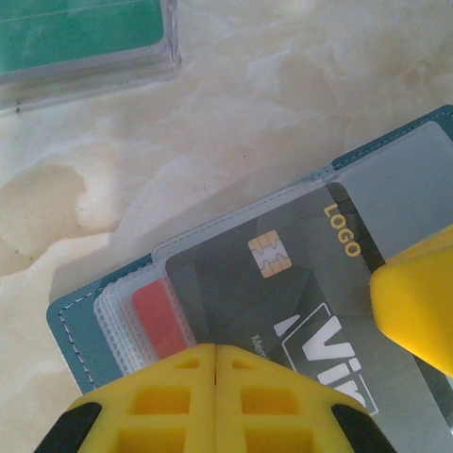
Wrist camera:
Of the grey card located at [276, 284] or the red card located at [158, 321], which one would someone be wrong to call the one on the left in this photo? the grey card
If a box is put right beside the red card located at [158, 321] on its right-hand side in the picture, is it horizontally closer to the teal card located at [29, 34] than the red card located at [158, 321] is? no
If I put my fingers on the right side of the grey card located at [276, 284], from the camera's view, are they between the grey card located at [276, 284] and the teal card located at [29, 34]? no
